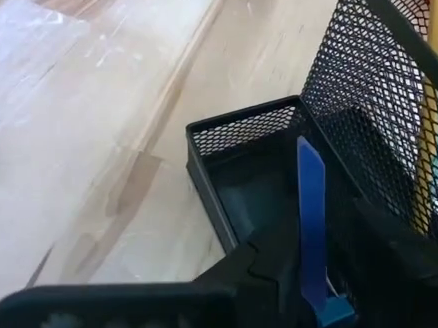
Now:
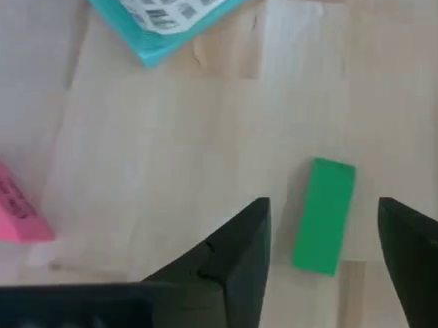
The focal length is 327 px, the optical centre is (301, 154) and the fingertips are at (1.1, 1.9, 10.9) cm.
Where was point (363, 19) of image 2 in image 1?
[100, 38]
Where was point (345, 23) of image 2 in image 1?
[79, 36]
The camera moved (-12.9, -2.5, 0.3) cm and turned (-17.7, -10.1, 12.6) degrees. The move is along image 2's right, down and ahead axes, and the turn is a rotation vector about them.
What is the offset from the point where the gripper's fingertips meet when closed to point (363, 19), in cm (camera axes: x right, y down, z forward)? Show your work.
Same point in image 1: (100, 38)
Lens distortion: small
Corrected for the turn = (100, 38) rotated by (17.7, 10.1, -12.6) degrees = (118, -27)
Parallax in x = 118 - 363 = -245 px
Pixels from centre = 118 - 301 = -183 px
Depth = (focal length × move right - pixels from centre × move ahead) / parallax = (327 × (-12.9) - (-183) × 0.3) / (-245) = (-4218.3 - (-54.9)) / (-245) = -4163.4 / (-245) = 17.0 cm
Right of the camera = (x - centre x) × depth / focal length = (363 - 301) × 17.0 / 327 = 3.2 cm
Down from the camera = (y - centre y) × depth / focal length = (19 - 154) × 17.0 / 327 = -7.0 cm
Offset = (right, down, depth) - fingertips = (3.2, -7.0, 17.0) - (1.1, 1.9, 10.9) = (2.1, -8.9, 6.1) cm
Would the fingertips close on that exact spot? no
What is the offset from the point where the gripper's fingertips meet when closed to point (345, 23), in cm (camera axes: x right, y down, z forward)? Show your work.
Same point in image 1: (79, 36)
Lens distortion: small
Corrected for the turn = (79, 36) rotated by (17.7, 10.1, -12.6) degrees = (99, -23)
Parallax in x = 99 - 345 = -246 px
Pixels from centre = 99 - 301 = -202 px
Depth = (focal length × move right - pixels from centre × move ahead) / parallax = (327 × (-12.9) - (-202) × 0.3) / (-246) = (-4218.3 - (-60.6)) / (-246) = -4157.7 / (-246) = 16.9 cm
Right of the camera = (x - centre x) × depth / focal length = (345 - 301) × 16.9 / 327 = 2.3 cm
Down from the camera = (y - centre y) × depth / focal length = (23 - 154) × 16.9 / 327 = -6.8 cm
Offset = (right, down, depth) - fingertips = (2.3, -6.8, 16.9) - (1.1, 1.9, 10.9) = (1.2, -8.7, 6.0) cm
Would the fingertips close on that exact spot? no
